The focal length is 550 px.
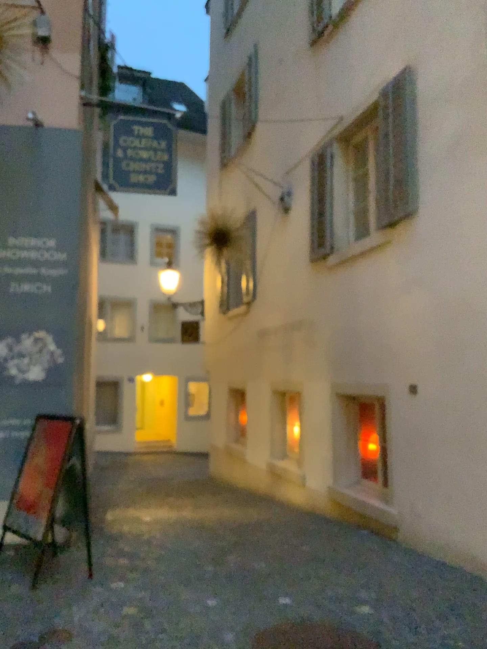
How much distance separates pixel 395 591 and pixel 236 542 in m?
1.61

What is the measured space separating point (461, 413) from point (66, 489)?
3046 millimetres

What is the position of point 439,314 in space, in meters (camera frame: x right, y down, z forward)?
(1.61, -0.03, 4.48)

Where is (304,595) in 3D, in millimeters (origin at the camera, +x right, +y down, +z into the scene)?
(417, 1874, 3686)

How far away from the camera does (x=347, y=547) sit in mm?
4785

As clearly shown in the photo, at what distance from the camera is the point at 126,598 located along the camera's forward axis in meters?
3.51

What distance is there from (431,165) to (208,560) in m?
3.78

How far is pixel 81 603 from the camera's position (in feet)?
11.1

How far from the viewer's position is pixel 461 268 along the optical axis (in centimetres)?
421

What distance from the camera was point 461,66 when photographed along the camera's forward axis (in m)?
4.28

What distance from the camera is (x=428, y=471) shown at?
455 centimetres

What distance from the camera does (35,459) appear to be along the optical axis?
13.0ft

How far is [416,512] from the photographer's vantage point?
4699 millimetres

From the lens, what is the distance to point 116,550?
4.47 meters

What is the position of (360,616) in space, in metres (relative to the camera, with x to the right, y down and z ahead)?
(0.72, 1.83, 3.35)
